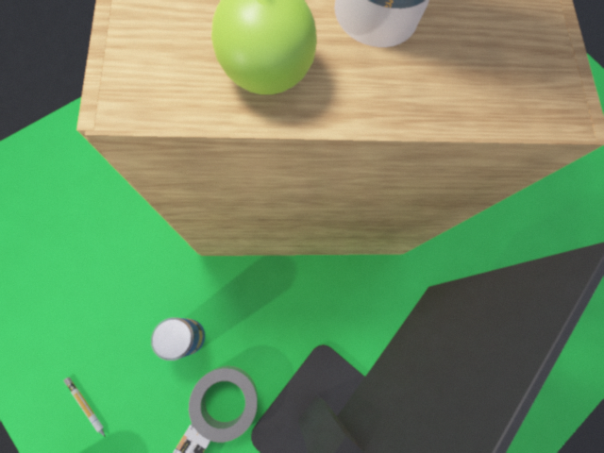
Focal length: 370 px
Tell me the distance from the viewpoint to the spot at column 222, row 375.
Measured from the camera, the spot at column 222, row 375 is 64.1 cm away.
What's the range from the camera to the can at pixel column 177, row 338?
Relative to the camera, the can at pixel column 177, row 338 sits at a depth of 58.1 cm.
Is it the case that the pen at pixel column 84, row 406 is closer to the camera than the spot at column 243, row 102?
No.
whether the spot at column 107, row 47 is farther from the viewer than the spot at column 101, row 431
No.
